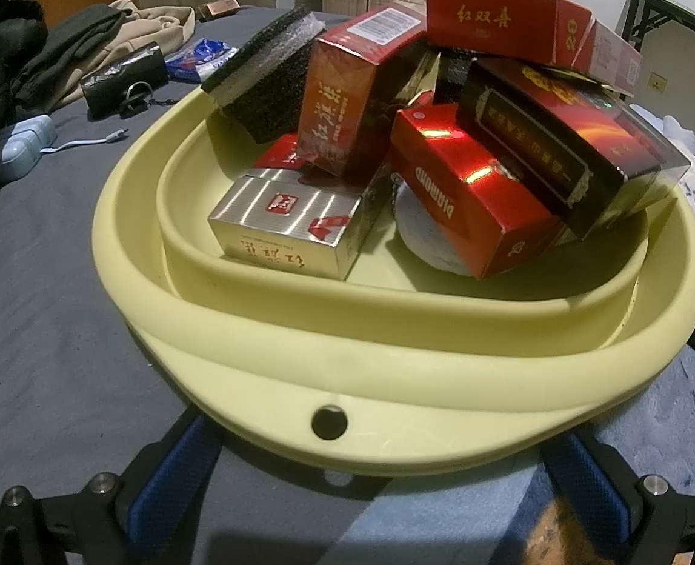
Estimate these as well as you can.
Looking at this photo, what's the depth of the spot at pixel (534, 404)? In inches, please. Looks like 2.7 inches.
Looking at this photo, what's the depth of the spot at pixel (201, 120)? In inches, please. Looks like 6.8 inches.
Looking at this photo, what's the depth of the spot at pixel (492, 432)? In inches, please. Looks like 2.7 inches.
